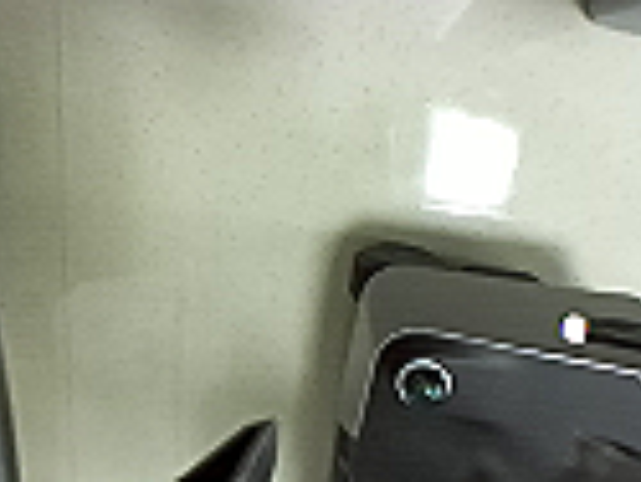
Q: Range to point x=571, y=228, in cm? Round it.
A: 68cm
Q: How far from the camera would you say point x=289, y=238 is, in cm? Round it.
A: 74cm
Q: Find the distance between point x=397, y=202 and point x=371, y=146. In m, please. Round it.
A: 0.09m
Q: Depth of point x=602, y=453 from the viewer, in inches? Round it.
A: 17in
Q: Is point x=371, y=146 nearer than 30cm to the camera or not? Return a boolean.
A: false
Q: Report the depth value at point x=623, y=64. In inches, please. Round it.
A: 24in
